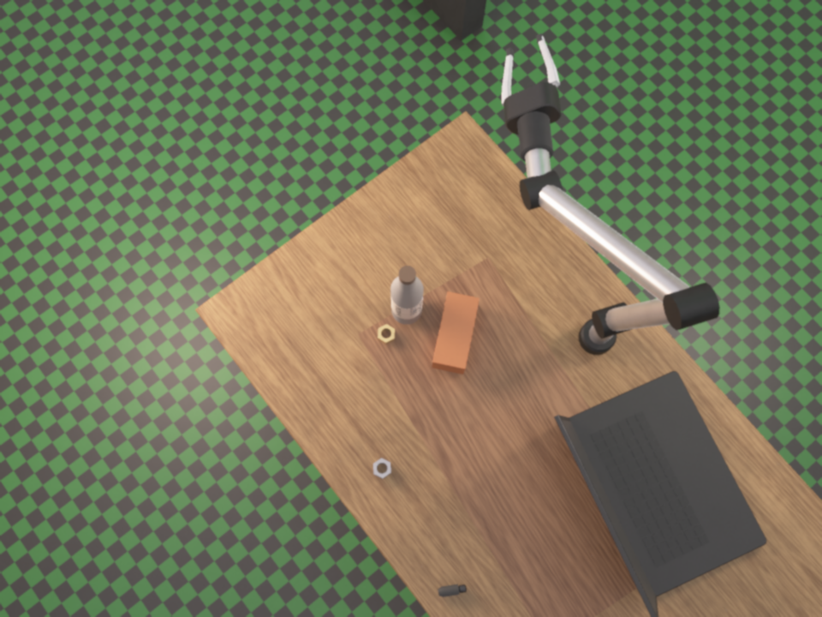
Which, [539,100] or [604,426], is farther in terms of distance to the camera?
[604,426]

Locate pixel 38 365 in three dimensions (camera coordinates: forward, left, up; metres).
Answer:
(2.318, 1.034, -0.158)

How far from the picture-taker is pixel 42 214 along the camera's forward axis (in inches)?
96.03

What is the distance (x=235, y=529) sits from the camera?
7.231ft

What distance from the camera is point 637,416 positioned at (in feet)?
5.212

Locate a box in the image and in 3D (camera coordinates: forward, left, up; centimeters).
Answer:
(455,332), at (158.8, -8.6, -4.6)

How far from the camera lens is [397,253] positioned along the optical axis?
1.687 metres

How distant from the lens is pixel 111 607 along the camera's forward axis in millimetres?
2149

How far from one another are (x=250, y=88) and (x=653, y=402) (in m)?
1.601

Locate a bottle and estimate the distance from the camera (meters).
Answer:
(407,296), 1.492 meters

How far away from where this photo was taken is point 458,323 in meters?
1.593

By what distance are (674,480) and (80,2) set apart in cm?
227.4

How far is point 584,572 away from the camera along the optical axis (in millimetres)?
1523

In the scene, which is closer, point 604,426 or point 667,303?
point 667,303

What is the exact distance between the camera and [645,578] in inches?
57.28

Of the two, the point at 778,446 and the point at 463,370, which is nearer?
the point at 463,370

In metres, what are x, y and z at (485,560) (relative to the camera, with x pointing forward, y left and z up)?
(1.527, -0.137, -0.462)

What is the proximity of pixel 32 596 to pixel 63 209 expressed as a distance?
1.075 m

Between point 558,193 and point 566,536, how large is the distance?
0.638 m
